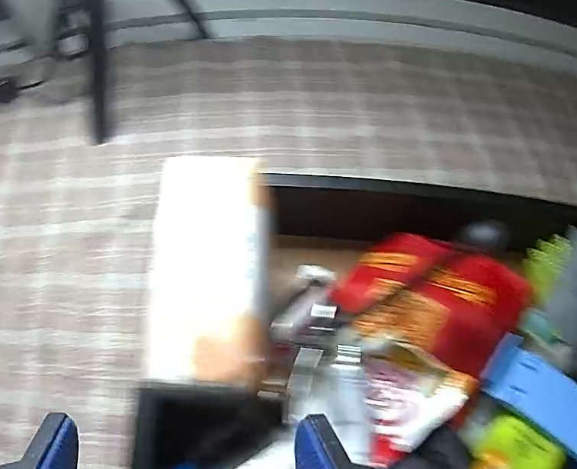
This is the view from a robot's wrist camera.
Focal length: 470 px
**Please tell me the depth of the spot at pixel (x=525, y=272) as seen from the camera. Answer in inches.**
10.3 inches.

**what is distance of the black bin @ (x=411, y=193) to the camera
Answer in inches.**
9.8 inches.

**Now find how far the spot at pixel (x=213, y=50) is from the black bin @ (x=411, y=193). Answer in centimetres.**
22.0 centimetres.

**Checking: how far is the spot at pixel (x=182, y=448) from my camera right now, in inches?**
6.9 inches.

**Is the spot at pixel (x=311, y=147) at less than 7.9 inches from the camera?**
No.

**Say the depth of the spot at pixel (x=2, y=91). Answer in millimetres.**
345 millimetres.

